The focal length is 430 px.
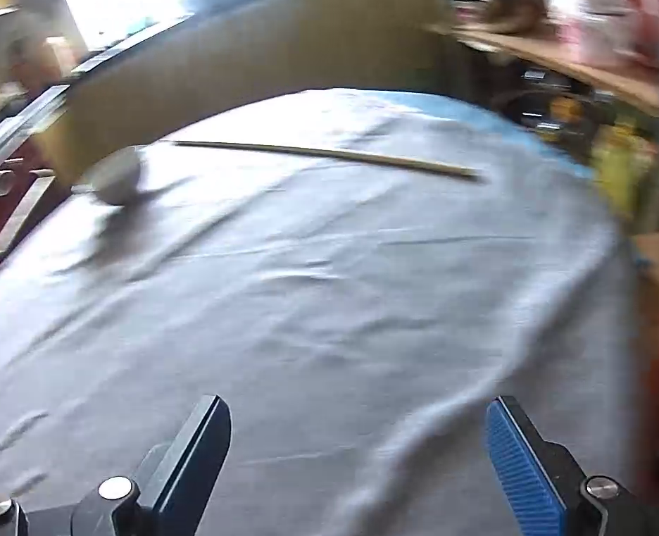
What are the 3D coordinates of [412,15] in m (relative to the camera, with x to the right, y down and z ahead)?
(0.292, -0.944, 1.391)

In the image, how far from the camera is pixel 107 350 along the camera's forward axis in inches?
14.23

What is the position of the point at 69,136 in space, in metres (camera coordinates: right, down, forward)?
(-0.914, -0.466, 1.270)

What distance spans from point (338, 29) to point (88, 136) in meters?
1.008

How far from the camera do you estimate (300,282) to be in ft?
1.142

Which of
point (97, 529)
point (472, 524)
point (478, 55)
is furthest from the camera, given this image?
point (478, 55)

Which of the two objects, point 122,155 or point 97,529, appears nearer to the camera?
point 97,529

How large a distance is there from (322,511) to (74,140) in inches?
60.84

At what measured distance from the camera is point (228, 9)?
1294 mm

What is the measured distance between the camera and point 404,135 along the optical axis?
0.476 metres

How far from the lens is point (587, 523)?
0.062 meters

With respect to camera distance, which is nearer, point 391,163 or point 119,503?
point 119,503

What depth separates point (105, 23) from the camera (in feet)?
5.546

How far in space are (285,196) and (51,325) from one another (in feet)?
1.025

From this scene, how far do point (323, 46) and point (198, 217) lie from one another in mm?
1214

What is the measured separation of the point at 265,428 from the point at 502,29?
93.4 cm

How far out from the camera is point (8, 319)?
48.0cm

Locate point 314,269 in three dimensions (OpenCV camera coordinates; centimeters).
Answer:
(-1.2, 0.1, 35.5)

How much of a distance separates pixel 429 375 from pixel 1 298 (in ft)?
2.120

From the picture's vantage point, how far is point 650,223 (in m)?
0.555

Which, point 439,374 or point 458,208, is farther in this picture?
point 458,208

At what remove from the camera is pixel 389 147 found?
1.522ft

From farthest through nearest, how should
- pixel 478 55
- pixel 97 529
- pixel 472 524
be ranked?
pixel 478 55 → pixel 472 524 → pixel 97 529
